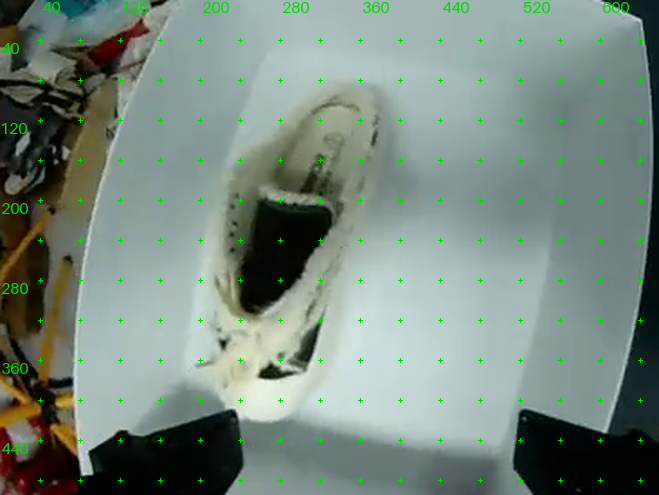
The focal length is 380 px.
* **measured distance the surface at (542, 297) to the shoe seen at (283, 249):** 0.204 m
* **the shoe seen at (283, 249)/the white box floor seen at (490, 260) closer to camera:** The shoe
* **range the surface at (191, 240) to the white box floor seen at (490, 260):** 0.243 m
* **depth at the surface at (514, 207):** 0.282 m
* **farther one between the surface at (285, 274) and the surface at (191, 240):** The surface at (191, 240)
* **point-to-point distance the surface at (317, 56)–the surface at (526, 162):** 0.210 m
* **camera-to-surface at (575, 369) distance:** 0.183 m
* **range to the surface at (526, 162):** 0.283 m
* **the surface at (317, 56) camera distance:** 0.326 m
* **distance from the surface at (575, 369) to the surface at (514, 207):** 0.144 m
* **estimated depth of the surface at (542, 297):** 0.268 m
